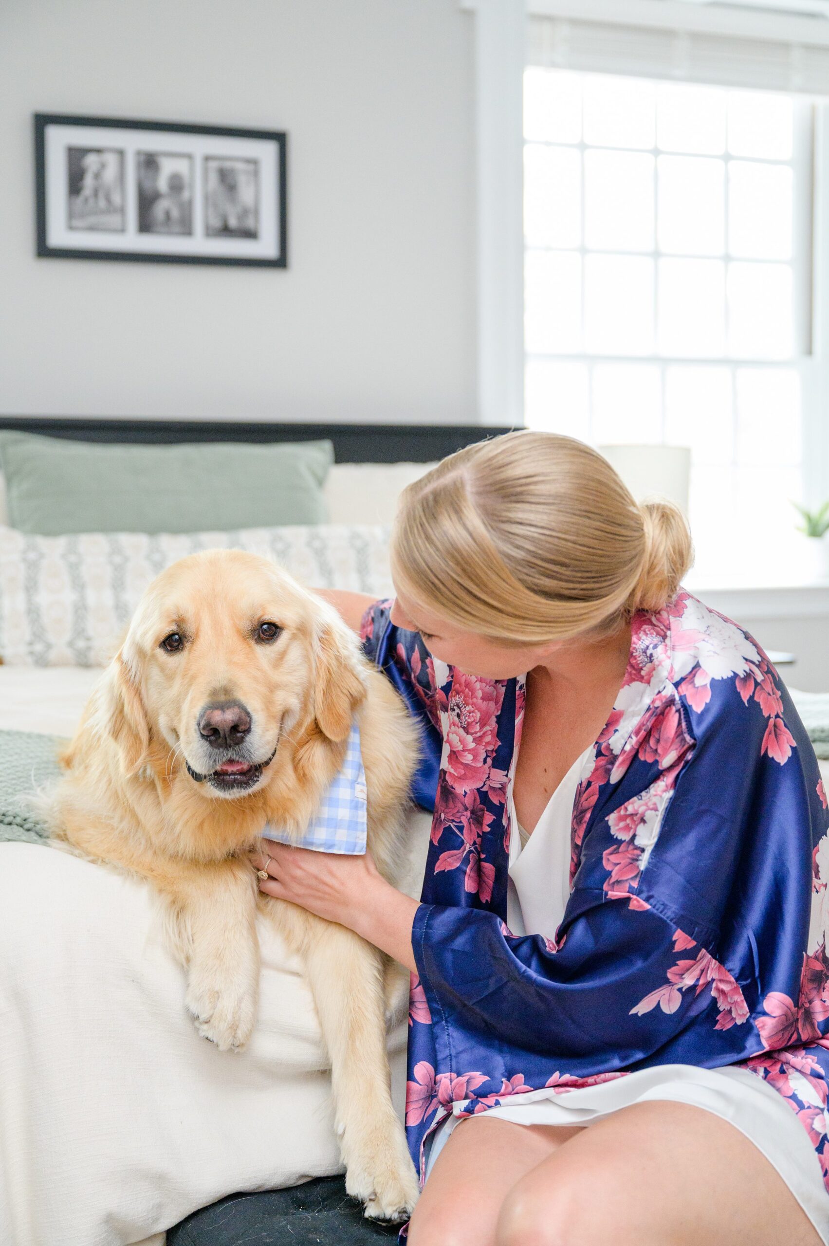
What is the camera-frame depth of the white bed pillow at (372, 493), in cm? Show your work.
Edges: (331, 467), (435, 465)
True span across the line of sight ~ 32.3 cm
Span in the image = sqrt((435 - 331)**2 + (467 - 465)**2) = 104 px
Focal length ~ 1020 px
Depth = focal length * true span / span in the image = 1020 * 32.3 / 104 = 316.8 cm
